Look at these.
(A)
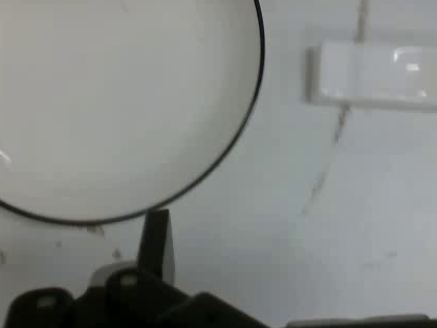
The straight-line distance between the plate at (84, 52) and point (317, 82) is 14 centimeters.
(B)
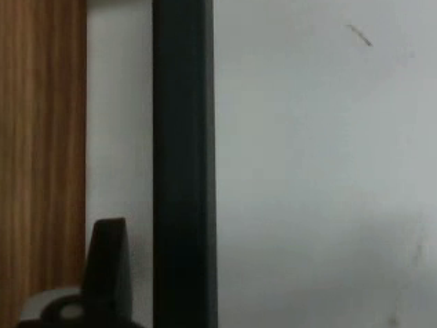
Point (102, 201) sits 26 centimeters from the camera.
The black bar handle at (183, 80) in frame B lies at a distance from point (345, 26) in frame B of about 8 centimeters.
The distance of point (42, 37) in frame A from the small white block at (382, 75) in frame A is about 20 centimeters.
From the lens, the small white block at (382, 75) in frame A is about 37 centimeters away.
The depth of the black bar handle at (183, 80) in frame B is 21 centimeters.
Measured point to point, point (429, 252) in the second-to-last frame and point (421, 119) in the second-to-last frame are 8 centimeters apart.
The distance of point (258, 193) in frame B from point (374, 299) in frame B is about 5 centimeters.
